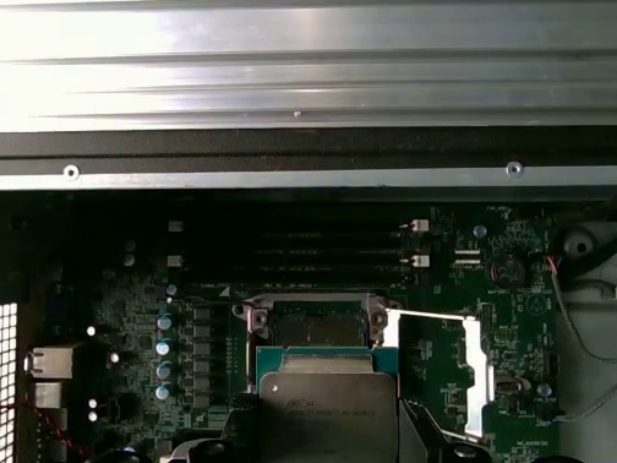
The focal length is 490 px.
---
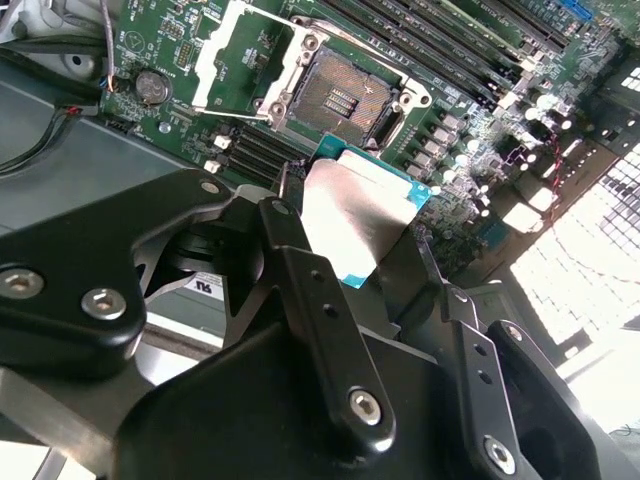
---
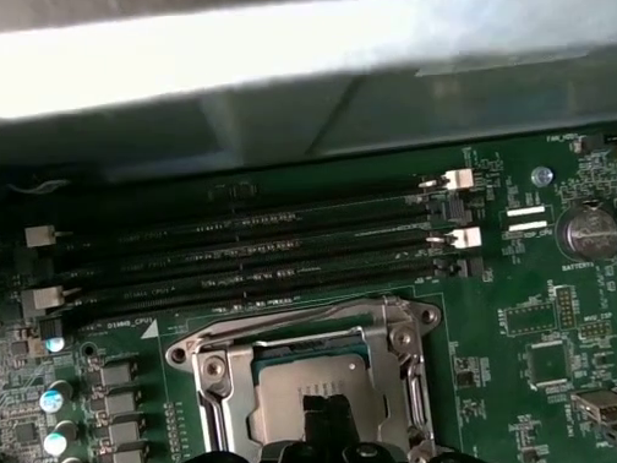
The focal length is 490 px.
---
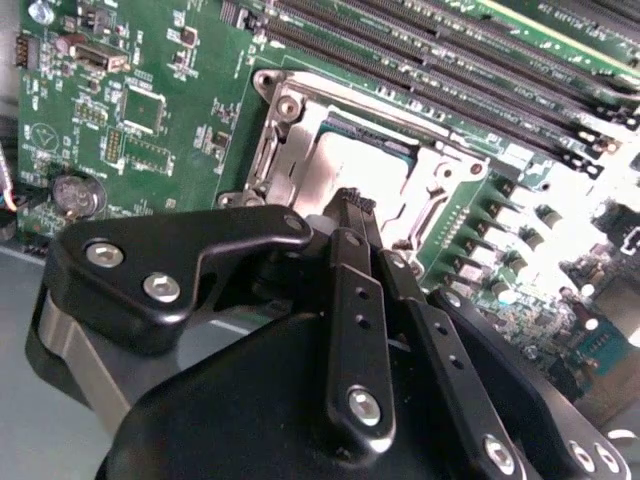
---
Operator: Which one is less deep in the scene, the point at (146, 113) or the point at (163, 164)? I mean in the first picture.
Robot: point at (163, 164)
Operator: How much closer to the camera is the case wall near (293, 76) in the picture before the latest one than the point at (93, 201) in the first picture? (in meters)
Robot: 0.262
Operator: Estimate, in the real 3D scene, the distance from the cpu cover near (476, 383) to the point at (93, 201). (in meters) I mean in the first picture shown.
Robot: 0.241
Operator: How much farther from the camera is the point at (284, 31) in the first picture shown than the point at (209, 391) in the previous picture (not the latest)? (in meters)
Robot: 0.146
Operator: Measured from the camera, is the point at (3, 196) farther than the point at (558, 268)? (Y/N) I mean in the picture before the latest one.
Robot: N
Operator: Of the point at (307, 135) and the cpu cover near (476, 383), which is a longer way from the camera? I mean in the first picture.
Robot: cpu cover near (476, 383)
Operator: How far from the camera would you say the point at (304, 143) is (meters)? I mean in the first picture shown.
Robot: 0.148
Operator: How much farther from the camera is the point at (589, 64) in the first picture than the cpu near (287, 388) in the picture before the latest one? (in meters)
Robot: 0.146
